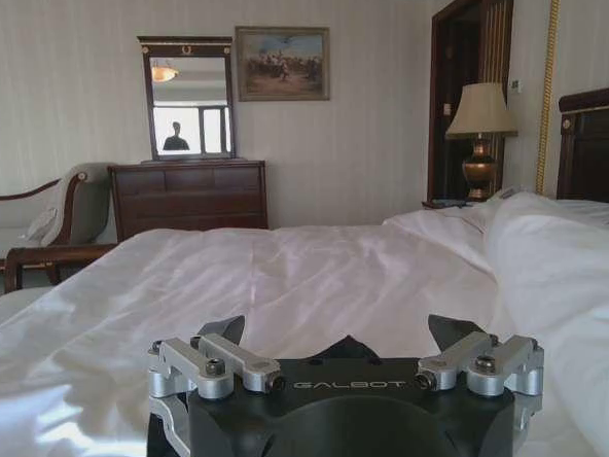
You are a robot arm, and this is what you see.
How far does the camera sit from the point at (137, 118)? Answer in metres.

Maybe 3.4 m.

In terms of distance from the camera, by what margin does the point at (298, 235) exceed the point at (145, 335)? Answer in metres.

0.8 m, approximately.

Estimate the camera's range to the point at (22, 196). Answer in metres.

Estimated at 3.3 m.

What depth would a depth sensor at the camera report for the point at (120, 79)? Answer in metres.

Roughly 3.3 m from the viewpoint.

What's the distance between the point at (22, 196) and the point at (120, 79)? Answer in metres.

Close to 1.2 m.

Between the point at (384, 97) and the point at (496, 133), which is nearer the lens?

The point at (496, 133).

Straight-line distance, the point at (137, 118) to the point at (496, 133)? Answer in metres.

Around 2.8 m.

